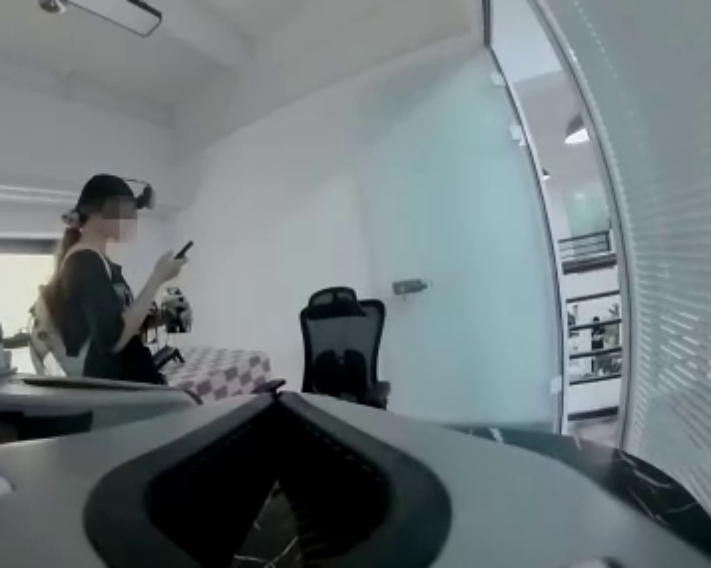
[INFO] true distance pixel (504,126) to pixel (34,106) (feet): 12.2
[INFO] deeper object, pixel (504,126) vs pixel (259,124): pixel (259,124)
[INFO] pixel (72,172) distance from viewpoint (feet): 5.9
